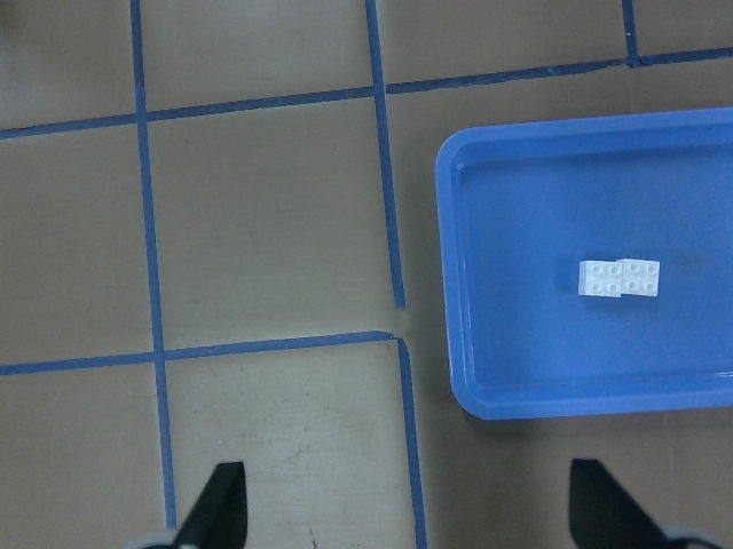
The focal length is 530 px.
The distance between the lens and the spot at pixel (25, 143) is fifty-four centimetres.
The actual distance between the spot at pixel (25, 143) and the spot at pixel (456, 348) is close to forty-eight centimetres.
The spot at pixel (456, 348) lies at roughly forty-seven centimetres from the camera.
Seen from the camera, the spot at pixel (351, 467) lies at a depth of fifty-one centimetres.
